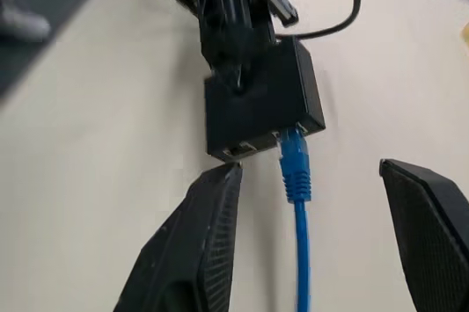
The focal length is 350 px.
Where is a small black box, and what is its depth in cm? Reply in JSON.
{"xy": [278, 100], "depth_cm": 16.2}
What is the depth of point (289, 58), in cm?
16.6
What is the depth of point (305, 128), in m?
0.164
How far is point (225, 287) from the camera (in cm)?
7.5
